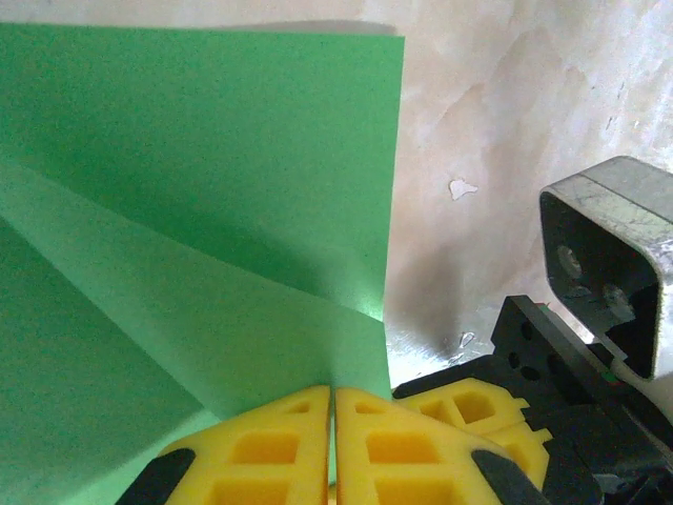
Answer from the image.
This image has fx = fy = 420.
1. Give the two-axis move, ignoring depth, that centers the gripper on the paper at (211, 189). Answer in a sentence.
Slide 2.3 centimetres to the left and 4.9 centimetres up.
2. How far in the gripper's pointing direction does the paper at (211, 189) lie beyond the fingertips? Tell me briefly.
0.5 centimetres from the fingertips.
